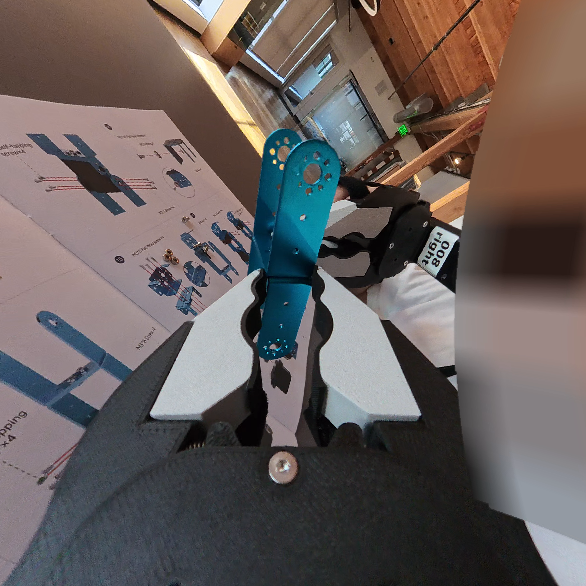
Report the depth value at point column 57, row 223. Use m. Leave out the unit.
0.134
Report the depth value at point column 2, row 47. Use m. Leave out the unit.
0.161
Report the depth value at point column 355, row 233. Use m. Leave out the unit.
0.192
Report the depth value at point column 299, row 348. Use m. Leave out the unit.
0.267
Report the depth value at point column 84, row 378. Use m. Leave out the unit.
0.105
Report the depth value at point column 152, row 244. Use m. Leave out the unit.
0.179
